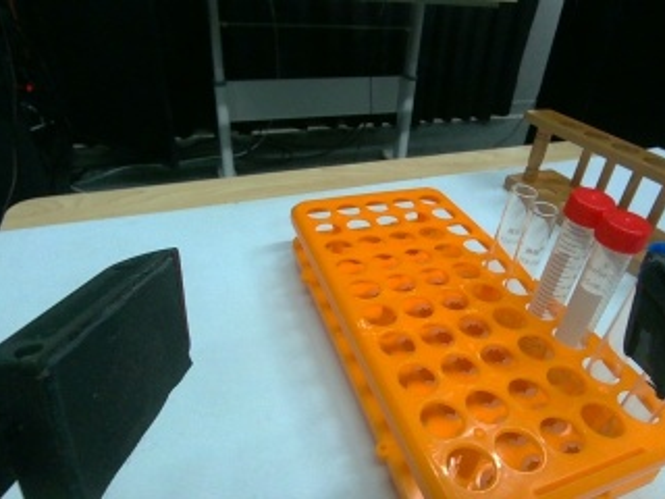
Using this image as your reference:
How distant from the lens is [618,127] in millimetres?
1224

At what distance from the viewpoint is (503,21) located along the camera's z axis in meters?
2.38

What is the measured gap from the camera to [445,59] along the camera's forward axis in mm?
2362

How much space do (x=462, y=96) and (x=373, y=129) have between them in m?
0.59

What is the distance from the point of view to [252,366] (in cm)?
26.9

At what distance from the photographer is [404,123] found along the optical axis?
6.289 ft

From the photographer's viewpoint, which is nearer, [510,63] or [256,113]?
[256,113]

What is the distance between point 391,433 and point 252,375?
0.314ft

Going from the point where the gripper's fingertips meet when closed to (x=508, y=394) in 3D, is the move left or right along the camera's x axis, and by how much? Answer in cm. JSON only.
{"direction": "right", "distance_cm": 6.2}

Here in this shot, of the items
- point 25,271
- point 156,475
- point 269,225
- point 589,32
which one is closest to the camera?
point 156,475

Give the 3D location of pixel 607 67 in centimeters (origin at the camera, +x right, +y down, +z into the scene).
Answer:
(79.7, -52.7, 124.6)

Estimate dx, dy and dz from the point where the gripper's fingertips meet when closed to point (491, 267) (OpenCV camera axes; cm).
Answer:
(8.2, 0.3, 16.4)

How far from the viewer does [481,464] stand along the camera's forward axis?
171mm

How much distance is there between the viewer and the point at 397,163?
0.58 metres

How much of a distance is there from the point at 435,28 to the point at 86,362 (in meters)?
2.52

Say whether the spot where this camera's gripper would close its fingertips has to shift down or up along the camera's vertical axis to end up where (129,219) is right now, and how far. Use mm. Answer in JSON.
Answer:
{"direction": "up", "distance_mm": 34}

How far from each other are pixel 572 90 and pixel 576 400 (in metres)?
1.48

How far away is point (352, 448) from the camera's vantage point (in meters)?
0.23

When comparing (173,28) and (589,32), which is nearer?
(589,32)

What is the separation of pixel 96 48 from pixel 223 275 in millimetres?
1580

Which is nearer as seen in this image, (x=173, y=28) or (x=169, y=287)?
(x=169, y=287)

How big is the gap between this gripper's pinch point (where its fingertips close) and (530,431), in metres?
0.12

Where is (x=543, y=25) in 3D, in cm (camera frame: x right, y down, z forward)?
(120.8, -128.1, 249.2)

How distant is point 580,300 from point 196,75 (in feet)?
6.94

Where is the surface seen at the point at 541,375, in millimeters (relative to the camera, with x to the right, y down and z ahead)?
(99, 59, 206)

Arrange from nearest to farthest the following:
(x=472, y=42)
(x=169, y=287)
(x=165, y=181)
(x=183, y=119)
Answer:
1. (x=169, y=287)
2. (x=165, y=181)
3. (x=183, y=119)
4. (x=472, y=42)

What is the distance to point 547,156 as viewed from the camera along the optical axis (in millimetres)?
621
